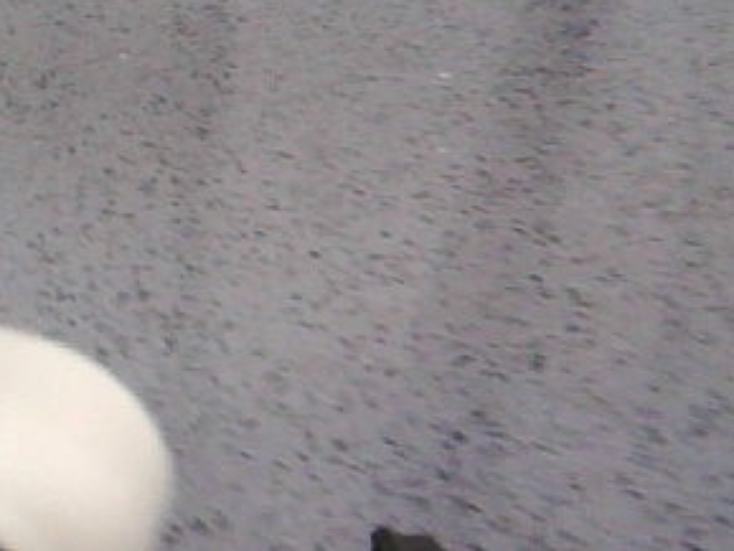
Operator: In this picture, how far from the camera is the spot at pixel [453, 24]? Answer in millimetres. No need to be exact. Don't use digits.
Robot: Three hundred fifty-four millimetres
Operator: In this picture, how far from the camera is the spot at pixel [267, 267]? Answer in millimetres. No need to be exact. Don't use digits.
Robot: Two hundred fifty-two millimetres
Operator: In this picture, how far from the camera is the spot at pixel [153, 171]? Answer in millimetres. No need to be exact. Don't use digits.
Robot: Two hundred seventy-six millimetres
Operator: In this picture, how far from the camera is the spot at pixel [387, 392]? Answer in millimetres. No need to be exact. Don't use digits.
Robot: Two hundred twenty-six millimetres
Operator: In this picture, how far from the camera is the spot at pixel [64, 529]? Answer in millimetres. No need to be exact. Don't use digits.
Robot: Eighty-four millimetres
